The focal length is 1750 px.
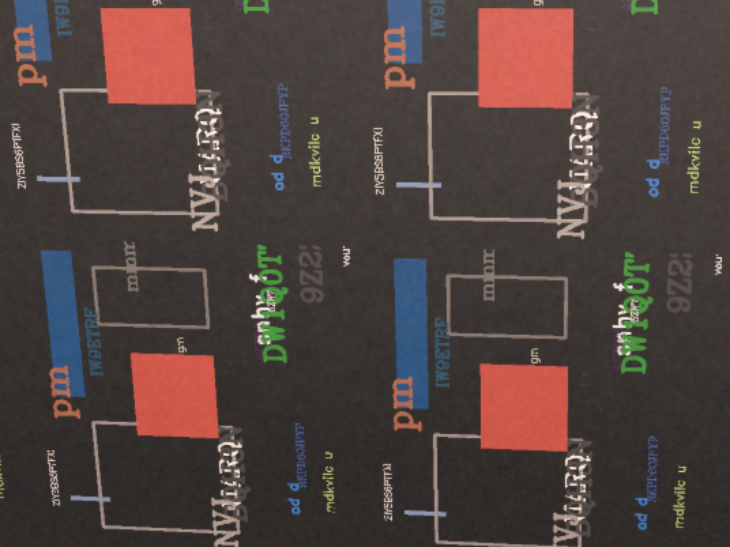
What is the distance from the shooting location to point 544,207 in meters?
0.332

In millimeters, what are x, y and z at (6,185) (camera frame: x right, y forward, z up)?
(-71, 346, 17)

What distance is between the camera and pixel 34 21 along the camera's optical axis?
0.333 meters

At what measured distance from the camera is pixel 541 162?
32.9 centimetres

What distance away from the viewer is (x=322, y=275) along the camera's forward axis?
344 mm

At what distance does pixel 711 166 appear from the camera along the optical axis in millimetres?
325

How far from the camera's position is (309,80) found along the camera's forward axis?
329 mm

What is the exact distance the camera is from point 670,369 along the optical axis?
34.1 centimetres

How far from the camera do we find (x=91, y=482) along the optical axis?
36.8cm

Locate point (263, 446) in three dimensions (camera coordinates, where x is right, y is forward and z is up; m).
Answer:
(-0.021, 0.360, -0.036)

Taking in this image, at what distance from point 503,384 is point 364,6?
80 millimetres

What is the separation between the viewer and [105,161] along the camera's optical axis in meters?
0.341

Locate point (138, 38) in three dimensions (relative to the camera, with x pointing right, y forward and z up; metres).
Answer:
(-0.043, 0.331, 0.044)
